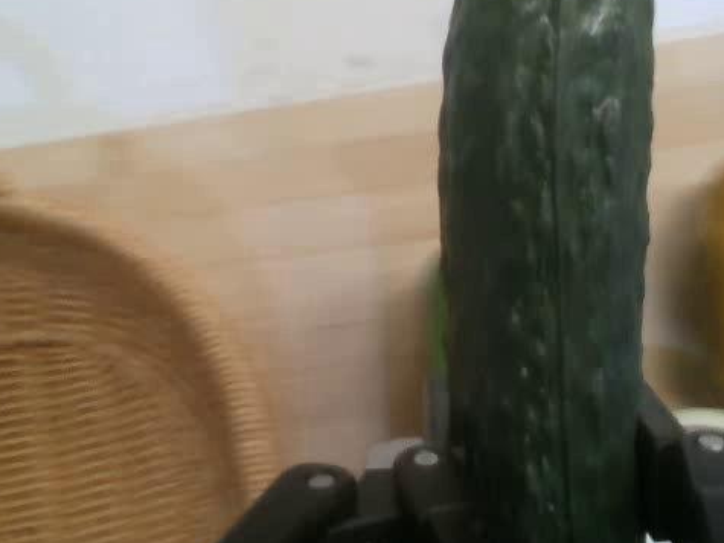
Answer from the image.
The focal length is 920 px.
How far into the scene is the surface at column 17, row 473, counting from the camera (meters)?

0.375 meters.

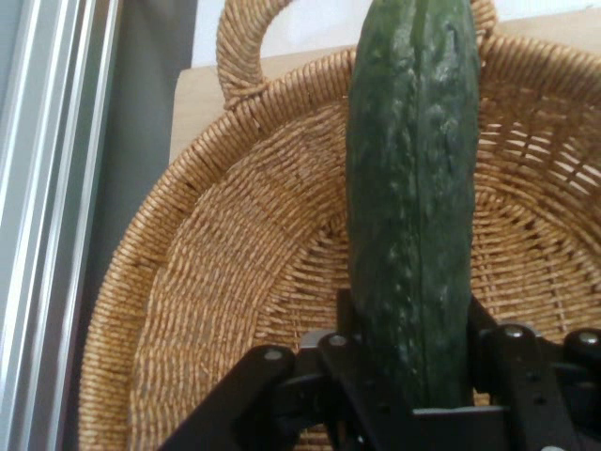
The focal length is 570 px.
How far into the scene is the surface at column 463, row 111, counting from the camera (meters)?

0.135 meters.

